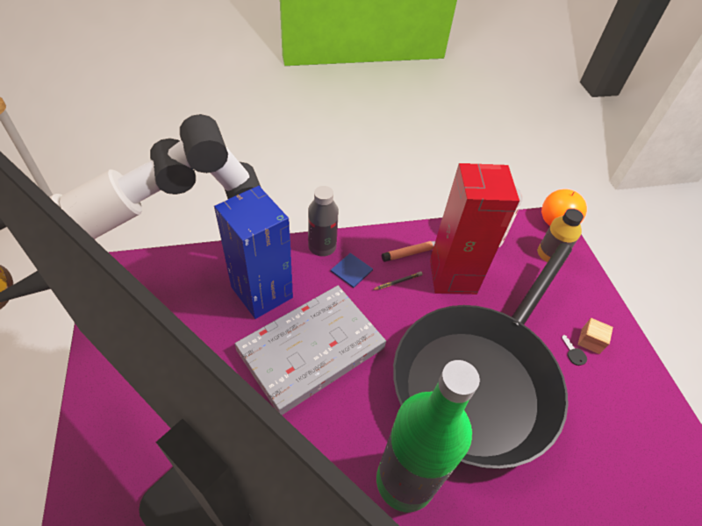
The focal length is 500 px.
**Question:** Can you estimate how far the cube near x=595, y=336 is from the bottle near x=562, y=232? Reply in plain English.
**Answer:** As the crow flies, the bottle near x=562, y=232 to the cube near x=595, y=336 is 7.0 in.

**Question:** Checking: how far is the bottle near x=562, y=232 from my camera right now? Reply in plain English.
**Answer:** The bottle near x=562, y=232 has a depth from the camera of 32.6 in.

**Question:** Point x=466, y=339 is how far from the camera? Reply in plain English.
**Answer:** The photo places point x=466, y=339 at a depth of 30.4 in.

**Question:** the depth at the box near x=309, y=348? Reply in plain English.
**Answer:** Measured from the camera, the box near x=309, y=348 is 28.5 in away.

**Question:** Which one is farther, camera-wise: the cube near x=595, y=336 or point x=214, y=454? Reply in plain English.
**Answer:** Between the cube near x=595, y=336 and point x=214, y=454, the greater distance from the camera belongs to the cube near x=595, y=336.

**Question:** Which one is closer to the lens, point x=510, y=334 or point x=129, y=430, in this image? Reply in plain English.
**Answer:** Of point x=510, y=334 and point x=129, y=430, the camera is closer to point x=129, y=430.

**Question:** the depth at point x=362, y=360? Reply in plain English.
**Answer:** Point x=362, y=360 lies at roughly 29.0 in from the camera.

